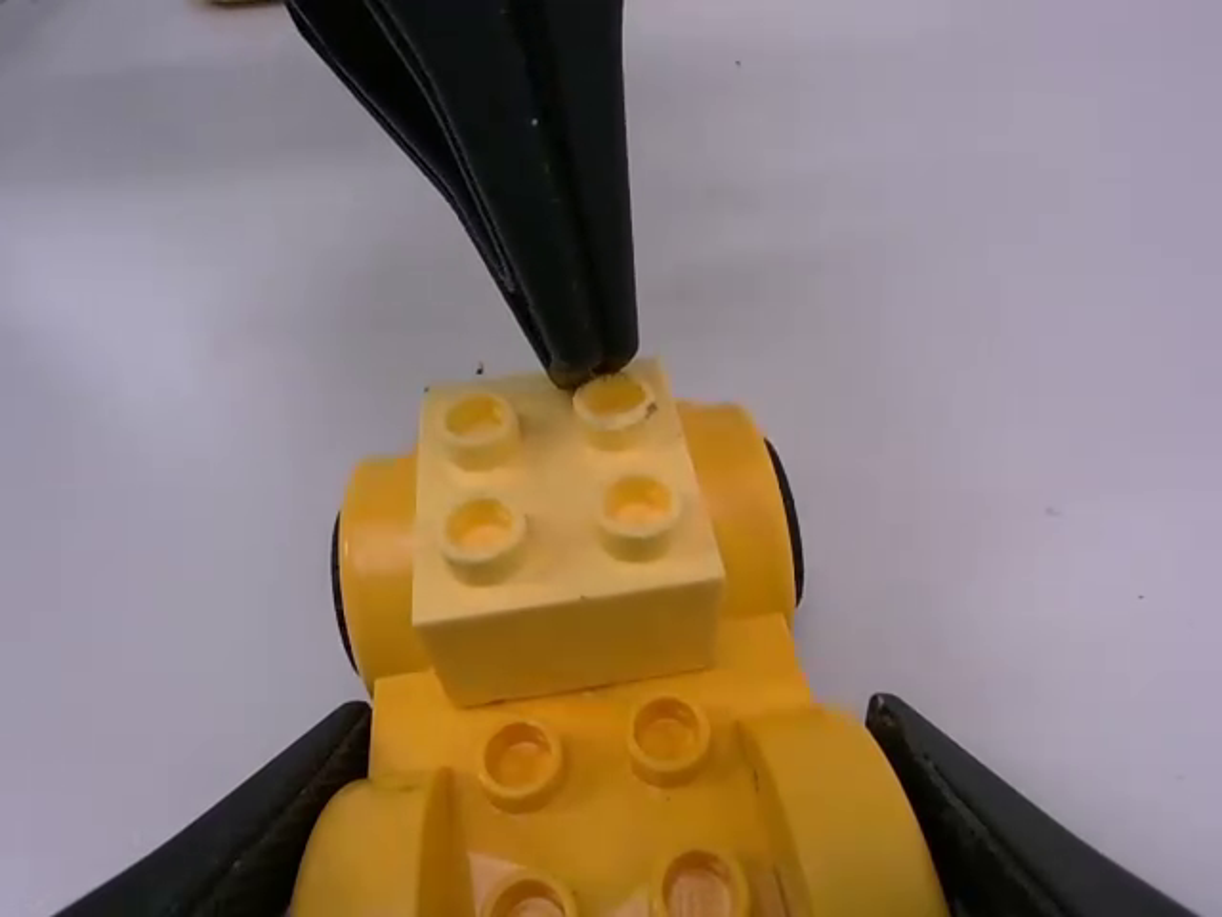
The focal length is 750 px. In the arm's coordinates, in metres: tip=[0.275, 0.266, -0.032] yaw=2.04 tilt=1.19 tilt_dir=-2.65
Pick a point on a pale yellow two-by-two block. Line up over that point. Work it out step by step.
Pale yellow two-by-two block: at (554, 640)
Spot straight below the gripper: (618, 742)
Gap right in the image ≈ -0.006 m
Gap up in the image ≈ 0.002 m
Image right, in the arm's axes = (cos(yaw), sin(yaw)) = (cos(2.04), sin(2.04)) = (-0.452, 0.892)
Image up, in the arm's axes = (-sin(yaw), cos(yaw)) = (-0.892, -0.452)
Move = gap right × image right + gap up × image up = -0.006 × (-0.452, 0.892) + 0.002 × (-0.892, -0.452) = (0.001, -0.006) m
Goal = tip + move = (0.275, 0.266) + (0.001, -0.006) = (0.276, 0.260) m
Distance to move = √(0.001² + (-0.006)²) = 0.006 m
Already lined up (within 0.02 m)? 0.006 < 0.02, so yes
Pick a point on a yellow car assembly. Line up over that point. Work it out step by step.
Yellow car assembly: at (764, 660)
Spot straight below the gripper: (618, 742)
Gap right in the image ≈ 0.018 m
Gap up in the image ≈ 0.005 m
Image right, in the arm's axes = (cos(yaw), sin(yaw)) = (cos(2.04), sin(2.04)) = (-0.452, 0.892)
Image up, in the arm's axes = (-sin(yaw), cos(yaw)) = (-0.892, -0.452)
Move = gap right × image right + gap up × image up = 0.018 × (-0.452, 0.892) + 0.005 × (-0.892, -0.452) = (-0.013, 0.014) m
Goal = tip + move = (0.275, 0.266) + (-0.013, 0.014) = (0.262, 0.280) m
Distance to move = √((-0.013)² + 0.014²) = 0.019 m
Already lined up (within 0.02 m)? 0.019 < 0.02, so yes
